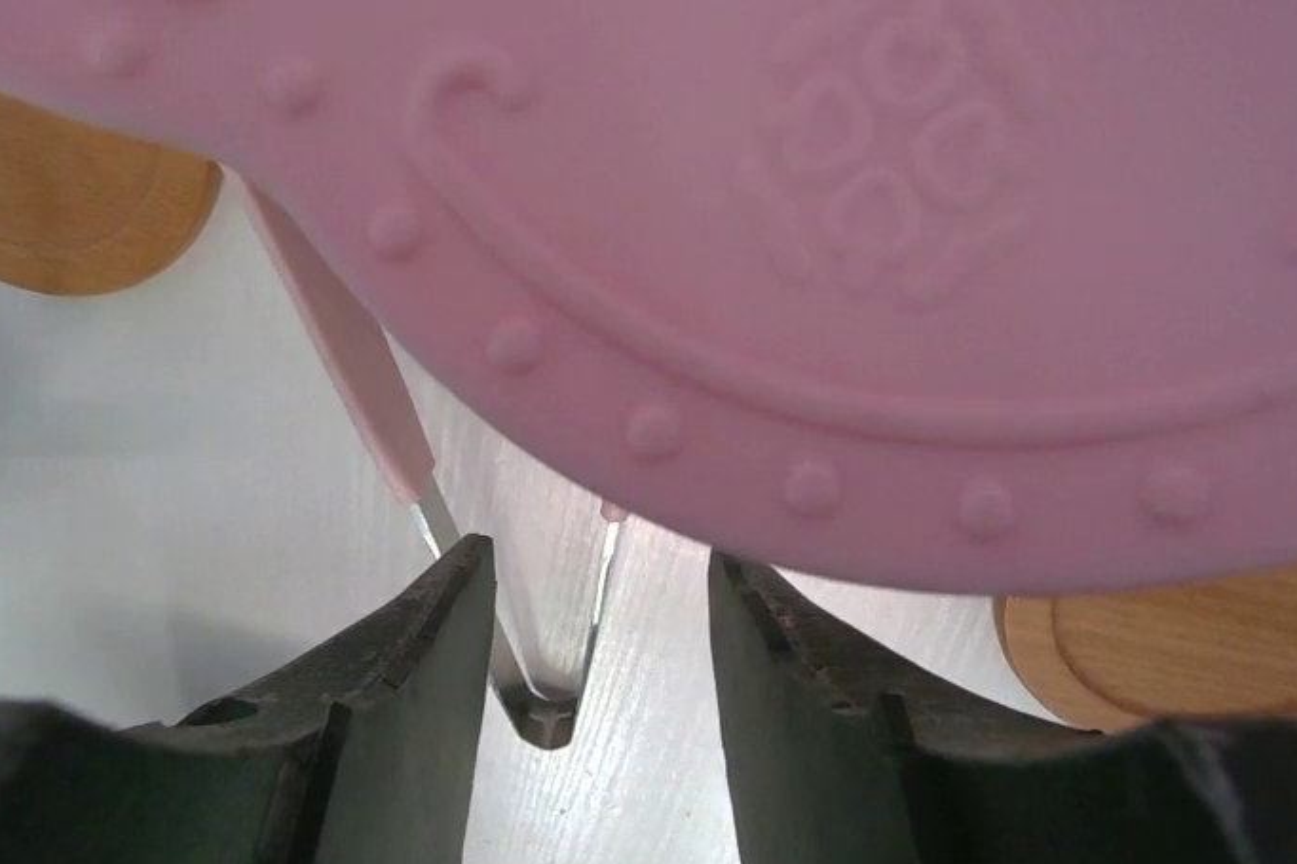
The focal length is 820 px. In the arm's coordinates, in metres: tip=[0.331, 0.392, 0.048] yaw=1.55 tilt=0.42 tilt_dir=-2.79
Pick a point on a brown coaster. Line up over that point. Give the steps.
Brown coaster: at (1282, 640)
Going straight down, the gripper lands at: (626, 460)
Offset right in the image: about 0.140 m
Offset up in the image: about -0.028 m
Image right, in the arm's axes = (cos(yaw), sin(yaw)) = (cos(1.55), sin(1.55)) = (0.021, 1.000)
Image up, in the arm's axes = (-sin(yaw), cos(yaw)) = (-1.000, 0.021)
Move = offset right * image right + offset up * image up = 0.140 * (0.021, 1.000) + (-0.028) * (-1.000, 0.021) = (0.031, 0.139) m
Target = tip + move = (0.331, 0.392) + (0.031, 0.139) = (0.362, 0.531) m
Distance to move = sqrt(0.031^2 + 0.139^2) = 0.142 m
Lined up already (within 0.02 m)? 0.142 >= 0.02, so no
